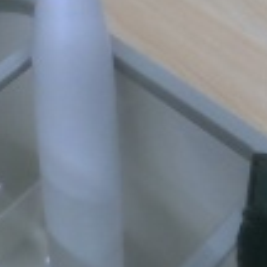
Need the camera-distance difference: the spot at pixel (144, 16) minus the white toothbrush at (78, 142).
(a) 42 millimetres (b) 175 millimetres (c) 67 millimetres (d) 108 millimetres
=> b
Distance of the spot at pixel (265, 221) from the lens?
(a) 94 millimetres (b) 20 millimetres (c) 9 millimetres (d) 43 millimetres
=> a
How far is the white toothbrush at (78, 142) to the spot at pixel (265, 221)?
(a) 106 millimetres (b) 71 millimetres
=> b
Is the spot at pixel (159, 258) nearer the camera than the spot at pixel (72, 159), or is it the reverse?
(a) the spot at pixel (159, 258) (b) the spot at pixel (72, 159)
=> b
What's nearer the camera in this picture, the spot at pixel (48, 167) or the spot at pixel (154, 206)?
(a) the spot at pixel (48, 167) (b) the spot at pixel (154, 206)
=> a
what is distance of the spot at pixel (218, 45) to the camera
(a) 318 millimetres (b) 680 millimetres (c) 3105 millimetres (d) 1453 millimetres
=> a
